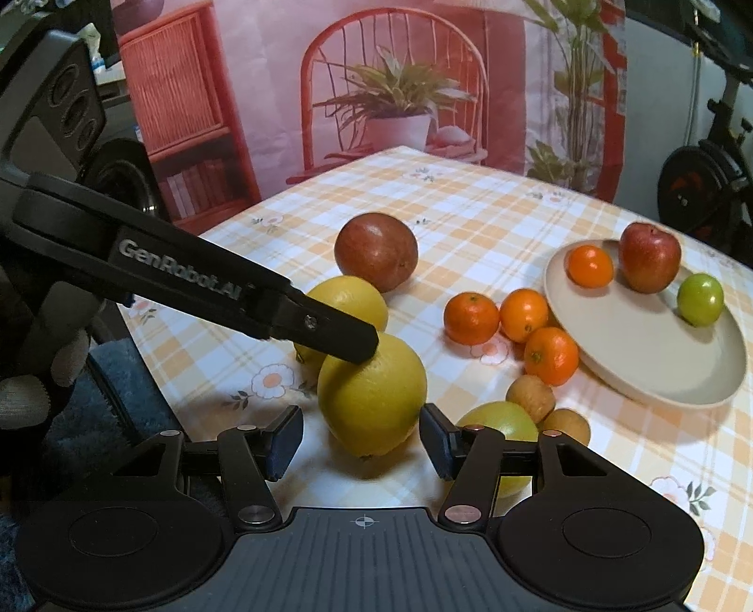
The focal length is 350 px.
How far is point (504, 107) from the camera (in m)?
0.641
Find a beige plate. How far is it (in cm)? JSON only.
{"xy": [631, 336], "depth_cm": 20.6}
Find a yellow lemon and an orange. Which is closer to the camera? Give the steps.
Yellow lemon: pixel (370, 404), depth ≈ 14.0 cm
Orange: pixel (524, 311), depth ≈ 20.7 cm
Comparison: 14.0 < 20.7
Closer to the camera: yellow lemon
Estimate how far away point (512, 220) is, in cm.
36.0
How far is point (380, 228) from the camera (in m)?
0.254
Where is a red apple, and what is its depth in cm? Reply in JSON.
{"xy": [649, 251], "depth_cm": 20.3}
